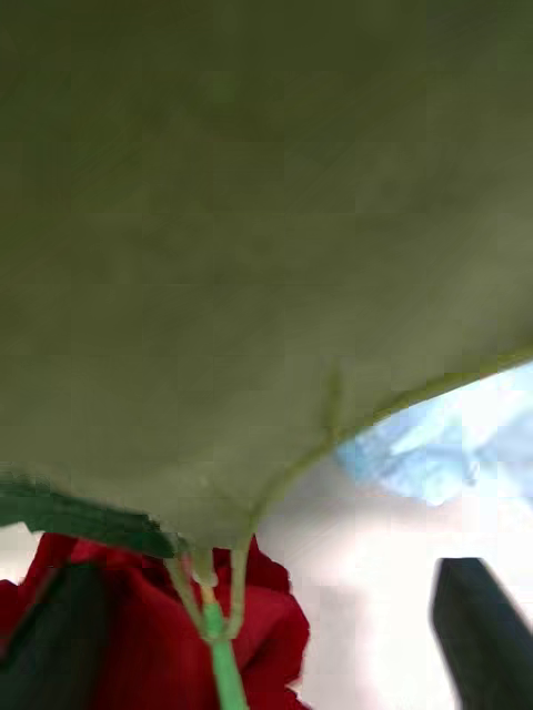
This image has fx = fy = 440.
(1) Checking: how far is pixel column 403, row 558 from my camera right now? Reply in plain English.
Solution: Relative to the camera, pixel column 403, row 558 sits at a depth of 5.2 in.
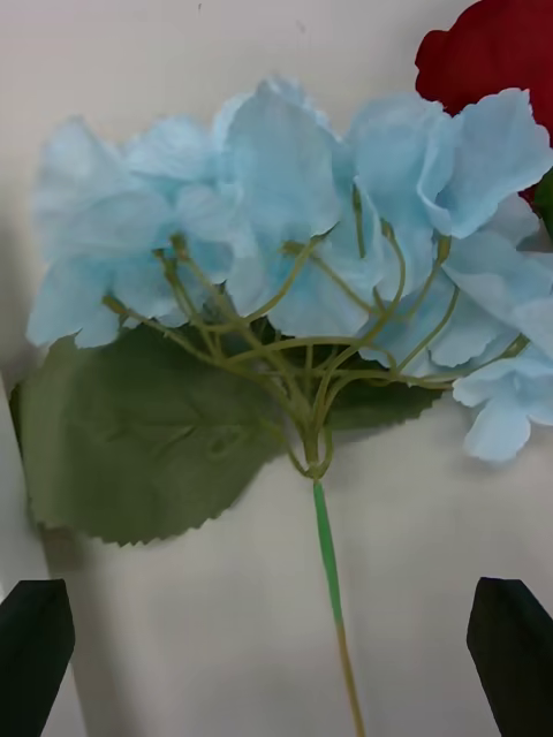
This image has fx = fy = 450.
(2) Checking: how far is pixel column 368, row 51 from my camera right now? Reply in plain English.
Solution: Relative to the camera, pixel column 368, row 51 sits at a depth of 7.8 in.
